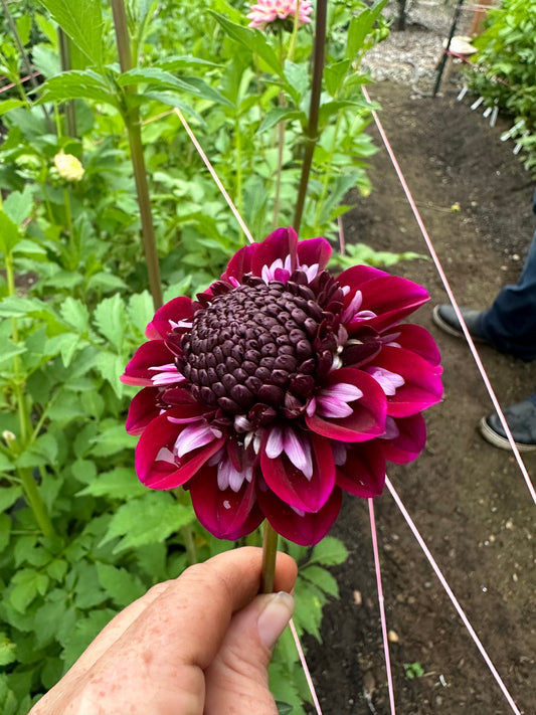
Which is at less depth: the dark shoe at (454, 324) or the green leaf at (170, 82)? green leaf
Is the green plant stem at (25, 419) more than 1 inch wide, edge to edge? No
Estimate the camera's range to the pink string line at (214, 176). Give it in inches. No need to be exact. 33
